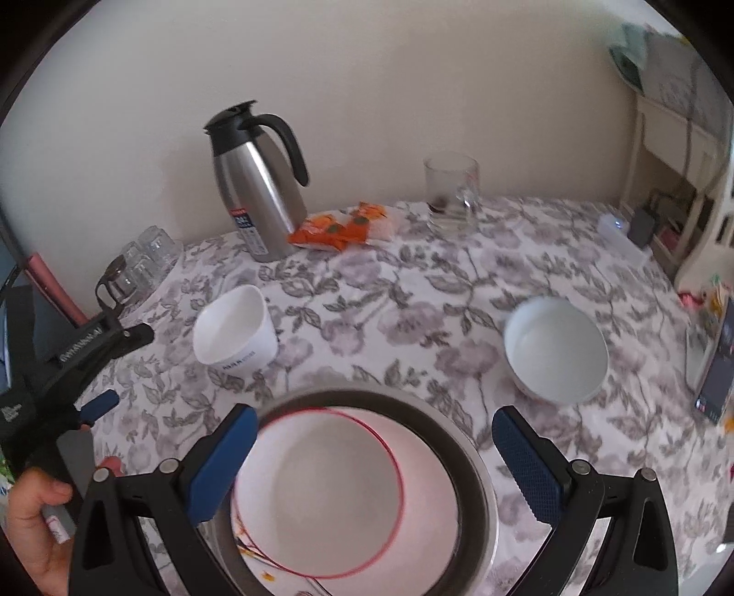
Checking: how far is point <434, 466> from my camera right now? No need to be exact. Write numbers in words.
Answer:
eighteen centimetres
What depth would a depth sensor at the camera report for point <395, 256>? No need to be exact. Write numbers in words.
Answer:
forty-one centimetres
Which is closest to the camera between point <375, 193> and point <292, 260>?
Answer:
point <292, 260>
What's the camera's distance to point <382, 112>? No need to be exact. Write numbers in words.
Answer:
forty centimetres
what depth is point <202, 427> at
No need to be exact. Write numbers in words.
Answer:
thirty centimetres
